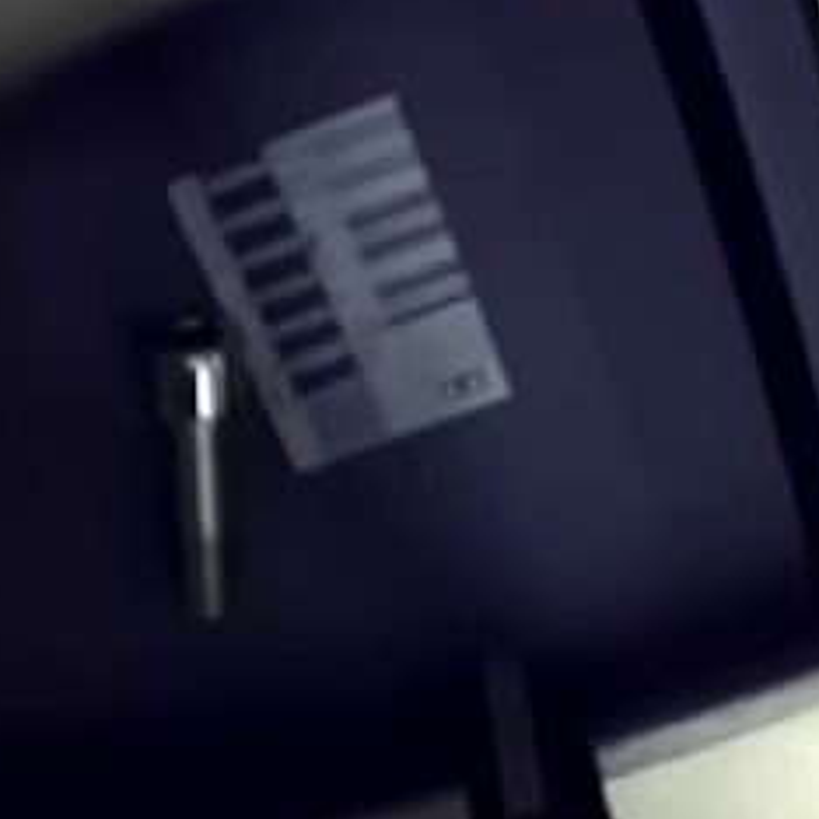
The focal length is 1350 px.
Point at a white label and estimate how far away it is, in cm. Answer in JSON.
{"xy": [313, 225], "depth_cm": 19.1}
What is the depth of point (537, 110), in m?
0.183
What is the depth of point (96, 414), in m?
0.207
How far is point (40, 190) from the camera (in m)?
0.189
